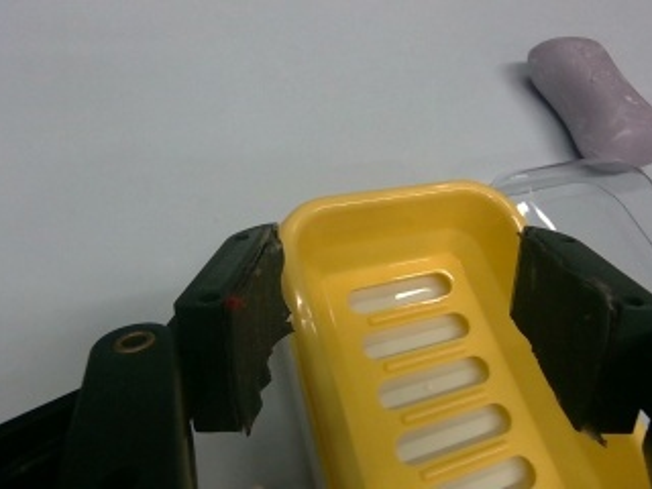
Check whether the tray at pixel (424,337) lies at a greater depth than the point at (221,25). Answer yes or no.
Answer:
No.
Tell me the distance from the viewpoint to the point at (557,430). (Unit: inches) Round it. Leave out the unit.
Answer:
6
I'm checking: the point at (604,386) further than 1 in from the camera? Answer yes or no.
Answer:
Yes.
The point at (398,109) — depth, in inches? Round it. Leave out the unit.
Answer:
9
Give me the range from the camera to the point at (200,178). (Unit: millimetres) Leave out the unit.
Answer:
196
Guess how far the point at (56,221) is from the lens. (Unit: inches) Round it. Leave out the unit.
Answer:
7
